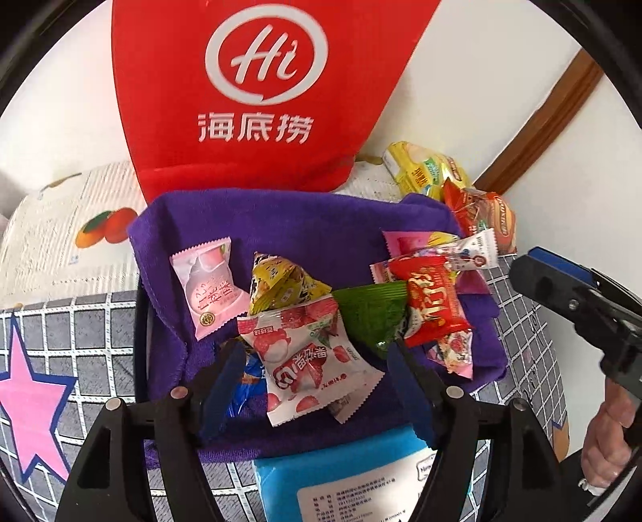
How far off is the point at column 391, row 386 from whoever took this picture? (Unit: centimeters) -> 19.1 cm.
Estimate the camera's range to the pink packet near column 211, row 287. (Unit: centimeters) -> 17.2 cm.
the point at column 131, row 214 vs the blue tissue pack near column 353, row 474, which is further away -> The point at column 131, row 214.
What distance separates the white-and-red strawberry packet near column 309, row 361 from the camera? (Unit: centimeters) -> 14.8 cm.
What distance separates the pink packet near column 211, row 287 from the white-and-red strawberry packet near column 309, row 361? (Unit: centimeters) -> 9.0 cm.
